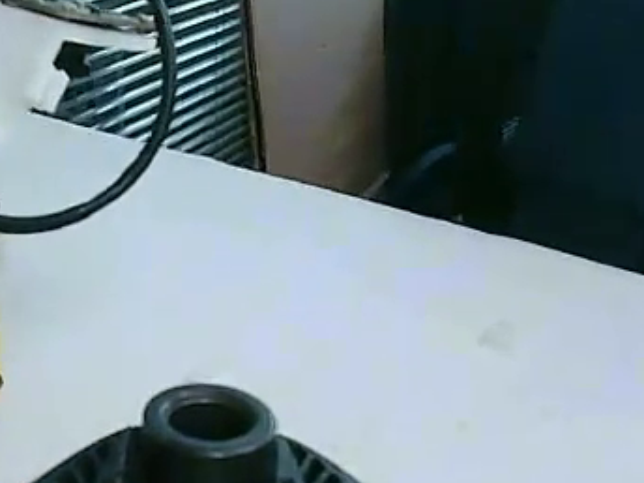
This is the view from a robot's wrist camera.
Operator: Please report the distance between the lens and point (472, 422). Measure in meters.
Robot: 0.352 m
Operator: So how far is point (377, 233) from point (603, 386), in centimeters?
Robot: 16.2 cm
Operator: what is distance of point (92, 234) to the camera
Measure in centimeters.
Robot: 48.1 cm
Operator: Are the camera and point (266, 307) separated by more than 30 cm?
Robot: yes
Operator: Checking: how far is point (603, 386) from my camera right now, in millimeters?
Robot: 378 mm
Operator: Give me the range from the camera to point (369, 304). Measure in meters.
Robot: 0.428 m
